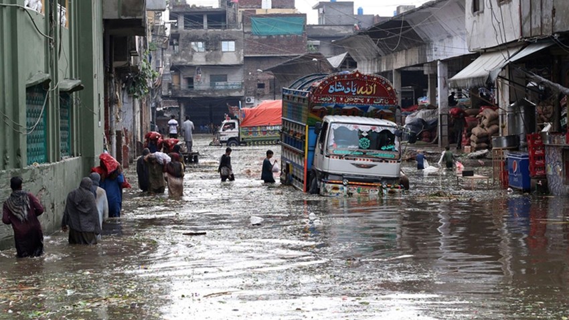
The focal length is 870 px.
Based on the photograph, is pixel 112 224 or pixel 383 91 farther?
pixel 383 91

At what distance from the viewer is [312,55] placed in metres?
66.6

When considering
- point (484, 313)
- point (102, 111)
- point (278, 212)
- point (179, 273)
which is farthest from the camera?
point (102, 111)

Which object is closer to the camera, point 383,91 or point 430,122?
point 383,91

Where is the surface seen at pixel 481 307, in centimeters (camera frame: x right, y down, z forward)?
(188, 140, 830)

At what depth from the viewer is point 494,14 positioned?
24.4 meters

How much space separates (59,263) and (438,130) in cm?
3187

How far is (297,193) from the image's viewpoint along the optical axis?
74.0ft

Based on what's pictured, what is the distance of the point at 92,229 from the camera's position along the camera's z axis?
42.3 ft

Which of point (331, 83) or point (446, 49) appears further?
point (446, 49)

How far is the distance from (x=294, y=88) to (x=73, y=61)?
28.6 ft

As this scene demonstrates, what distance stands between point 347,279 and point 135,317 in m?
2.86

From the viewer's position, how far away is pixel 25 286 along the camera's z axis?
9.61m

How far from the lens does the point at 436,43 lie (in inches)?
1628

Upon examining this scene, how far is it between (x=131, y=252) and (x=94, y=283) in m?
2.56

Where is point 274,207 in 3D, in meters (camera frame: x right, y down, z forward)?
(-0.21, 1.03, 19.06)

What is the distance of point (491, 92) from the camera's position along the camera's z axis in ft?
121

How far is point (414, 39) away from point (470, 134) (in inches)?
300

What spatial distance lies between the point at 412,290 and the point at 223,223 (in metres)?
7.26

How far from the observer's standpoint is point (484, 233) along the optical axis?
14.1 m

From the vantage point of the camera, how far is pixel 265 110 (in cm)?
5169

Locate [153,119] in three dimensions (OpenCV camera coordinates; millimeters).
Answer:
(-10802, -3343, 72000)

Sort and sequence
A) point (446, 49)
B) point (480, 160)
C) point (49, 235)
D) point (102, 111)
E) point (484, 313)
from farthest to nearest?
1. point (446, 49)
2. point (480, 160)
3. point (102, 111)
4. point (49, 235)
5. point (484, 313)
